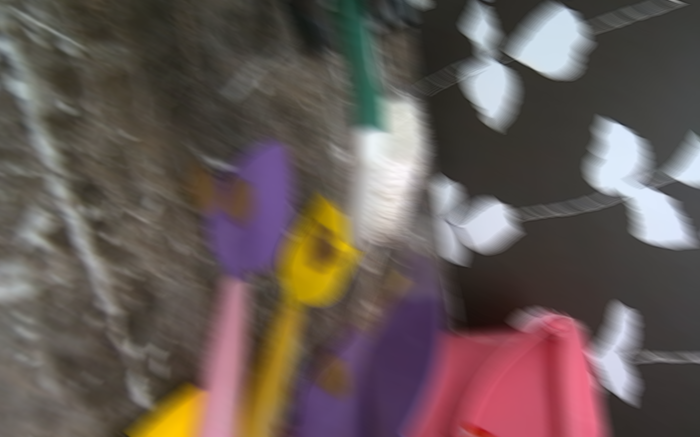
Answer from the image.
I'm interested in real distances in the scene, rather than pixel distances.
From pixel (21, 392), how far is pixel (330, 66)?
Somewhere around 35 cm.
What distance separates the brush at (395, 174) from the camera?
Looks like 14 cm.
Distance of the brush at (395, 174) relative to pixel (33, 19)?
It comes to 21 cm.
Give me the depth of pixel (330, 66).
I'd say 39 cm.
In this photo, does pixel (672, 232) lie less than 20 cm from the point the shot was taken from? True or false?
False.
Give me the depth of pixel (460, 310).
Maybe 60 cm.
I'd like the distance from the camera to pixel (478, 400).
That's 33 cm.
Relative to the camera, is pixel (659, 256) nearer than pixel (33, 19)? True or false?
False.
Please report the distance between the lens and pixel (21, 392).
That's 16 cm.
